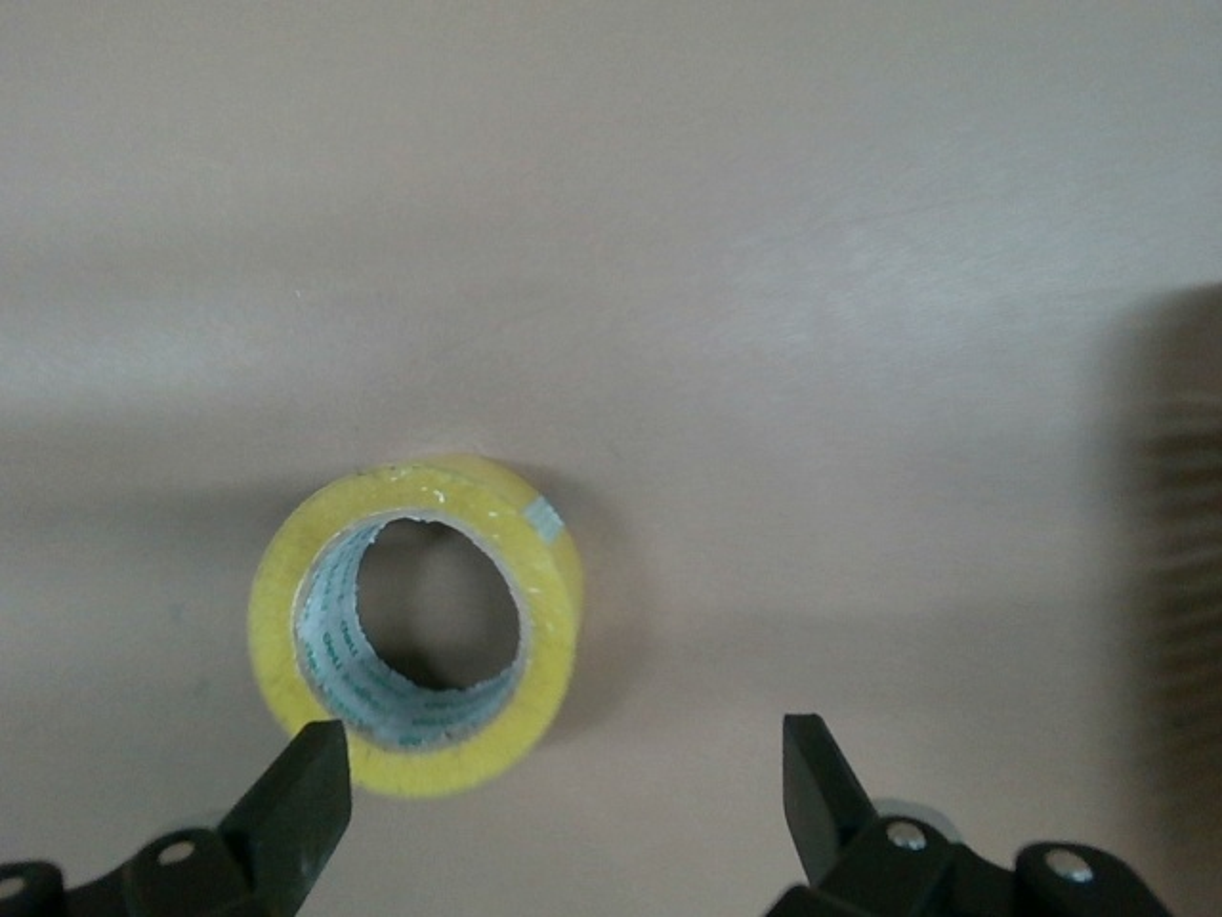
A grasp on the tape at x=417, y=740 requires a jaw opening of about 4.1 inches.
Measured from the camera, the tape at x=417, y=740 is 9.4 inches away.
